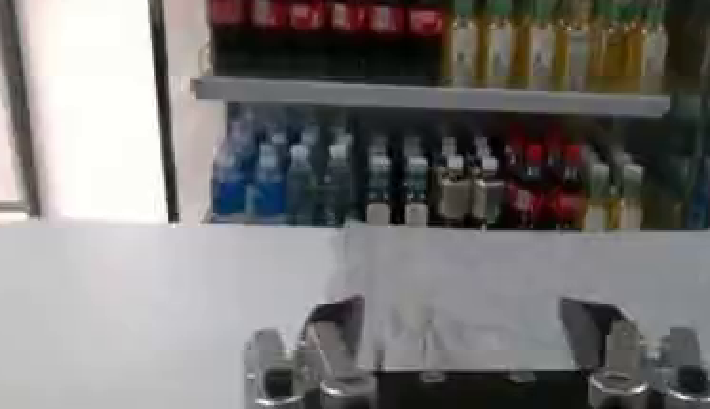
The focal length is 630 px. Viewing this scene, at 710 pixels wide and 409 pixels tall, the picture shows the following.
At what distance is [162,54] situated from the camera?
3.458 ft

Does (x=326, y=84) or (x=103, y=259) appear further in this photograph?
(x=326, y=84)

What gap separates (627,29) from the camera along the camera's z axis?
1100 mm

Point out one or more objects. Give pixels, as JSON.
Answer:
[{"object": "grey shirt", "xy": [617, 297]}]

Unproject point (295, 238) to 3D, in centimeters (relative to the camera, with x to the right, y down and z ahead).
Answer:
(-3.8, 2.2, 43.5)

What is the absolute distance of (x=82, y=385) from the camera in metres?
0.302

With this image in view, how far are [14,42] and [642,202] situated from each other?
5.416 feet

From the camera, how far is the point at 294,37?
113.8 cm

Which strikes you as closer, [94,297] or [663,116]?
[94,297]

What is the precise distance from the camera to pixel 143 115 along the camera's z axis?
184.8 centimetres

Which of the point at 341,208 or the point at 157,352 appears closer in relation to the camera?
the point at 157,352

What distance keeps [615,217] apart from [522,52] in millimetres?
389

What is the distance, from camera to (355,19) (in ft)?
3.641

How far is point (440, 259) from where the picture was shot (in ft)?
1.329

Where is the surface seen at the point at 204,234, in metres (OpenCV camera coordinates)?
(-0.099, 0.019, 0.437)

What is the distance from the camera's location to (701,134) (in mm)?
1051

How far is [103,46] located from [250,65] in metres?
0.799

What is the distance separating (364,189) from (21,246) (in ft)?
2.815
